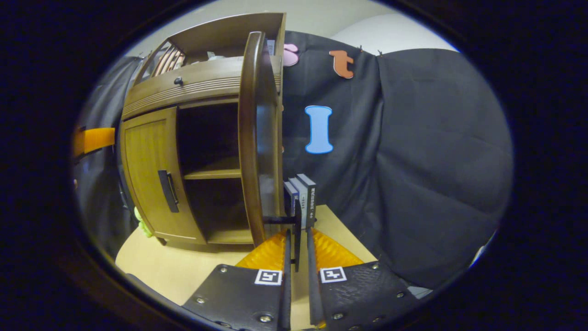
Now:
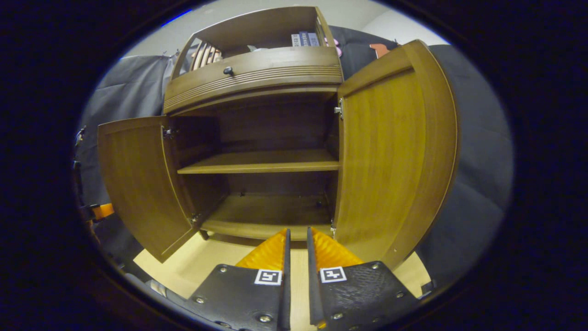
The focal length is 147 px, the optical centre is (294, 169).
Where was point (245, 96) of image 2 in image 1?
[190, 106]
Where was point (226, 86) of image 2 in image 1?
[175, 96]
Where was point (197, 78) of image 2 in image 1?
[153, 86]
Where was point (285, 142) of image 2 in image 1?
[231, 149]
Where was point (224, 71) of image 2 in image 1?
[175, 81]
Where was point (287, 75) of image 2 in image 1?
[229, 85]
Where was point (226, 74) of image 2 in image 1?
[176, 84]
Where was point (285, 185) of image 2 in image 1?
[233, 192]
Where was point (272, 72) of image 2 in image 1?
[217, 83]
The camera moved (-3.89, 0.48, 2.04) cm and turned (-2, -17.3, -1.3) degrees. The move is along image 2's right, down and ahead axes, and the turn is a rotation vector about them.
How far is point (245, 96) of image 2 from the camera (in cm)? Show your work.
Same point in image 1: (190, 106)
Lens distortion: too large to triangulate
Depth by eye ≈ 25.3 cm
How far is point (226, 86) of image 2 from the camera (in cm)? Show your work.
Same point in image 1: (175, 96)
Lens distortion: too large to triangulate
Depth by eye ≈ 23.6 cm
